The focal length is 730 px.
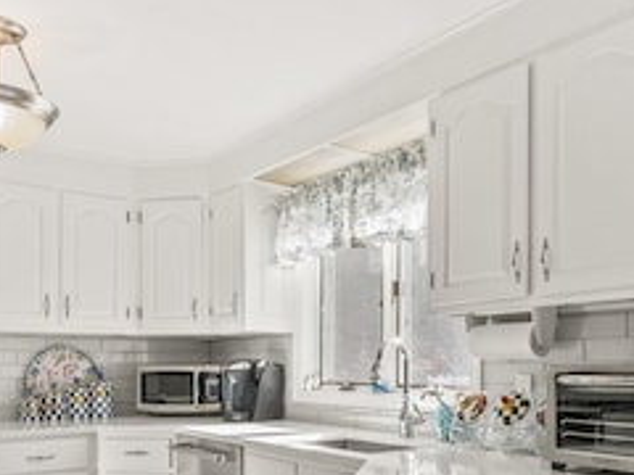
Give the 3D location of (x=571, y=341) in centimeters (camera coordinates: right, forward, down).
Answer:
(85, 238, 35)

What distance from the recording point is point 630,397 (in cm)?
182

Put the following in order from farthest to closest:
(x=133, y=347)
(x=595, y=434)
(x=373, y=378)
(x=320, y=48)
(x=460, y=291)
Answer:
(x=133, y=347) → (x=373, y=378) → (x=320, y=48) → (x=460, y=291) → (x=595, y=434)

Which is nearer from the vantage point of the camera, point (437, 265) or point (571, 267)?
point (571, 267)

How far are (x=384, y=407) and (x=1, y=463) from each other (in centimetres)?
176

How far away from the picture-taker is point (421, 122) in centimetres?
296

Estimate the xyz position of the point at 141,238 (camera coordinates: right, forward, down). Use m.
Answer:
(-0.95, 4.16, 0.04)

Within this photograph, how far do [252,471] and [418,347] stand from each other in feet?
2.95

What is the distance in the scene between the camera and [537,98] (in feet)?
7.23

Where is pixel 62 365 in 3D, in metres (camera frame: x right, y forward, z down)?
(-1.42, 4.13, 0.74)

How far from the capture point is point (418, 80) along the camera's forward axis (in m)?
2.72

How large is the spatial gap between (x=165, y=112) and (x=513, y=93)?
172cm

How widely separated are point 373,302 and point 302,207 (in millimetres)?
580

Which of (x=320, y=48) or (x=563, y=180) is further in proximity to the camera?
(x=320, y=48)

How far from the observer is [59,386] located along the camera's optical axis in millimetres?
4091

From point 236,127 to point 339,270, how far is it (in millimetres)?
846

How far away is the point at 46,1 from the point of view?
2493mm

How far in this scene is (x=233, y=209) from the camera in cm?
387

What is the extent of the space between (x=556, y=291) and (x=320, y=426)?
177cm

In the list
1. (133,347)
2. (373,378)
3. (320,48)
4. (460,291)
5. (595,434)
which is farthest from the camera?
(133,347)

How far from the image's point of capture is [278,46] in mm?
2786

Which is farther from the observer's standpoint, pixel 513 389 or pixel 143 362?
pixel 143 362

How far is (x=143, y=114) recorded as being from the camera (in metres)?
3.48
